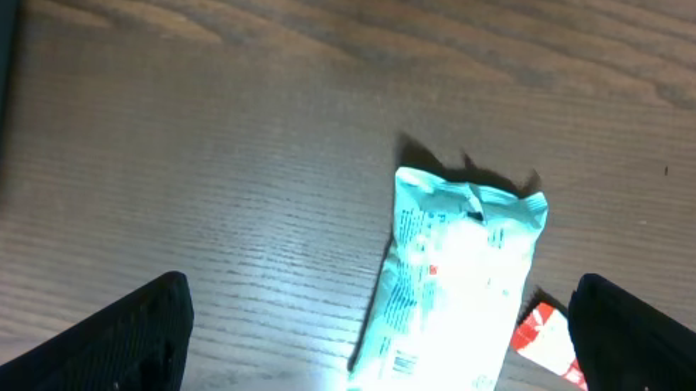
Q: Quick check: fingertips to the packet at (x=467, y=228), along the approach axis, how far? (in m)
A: Approx. 0.118 m
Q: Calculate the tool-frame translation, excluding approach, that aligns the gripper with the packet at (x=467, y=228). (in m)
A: 0.046 m to the right and 0.072 m down
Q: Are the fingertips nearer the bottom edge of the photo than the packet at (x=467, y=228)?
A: Yes
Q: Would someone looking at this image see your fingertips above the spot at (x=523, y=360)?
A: Yes
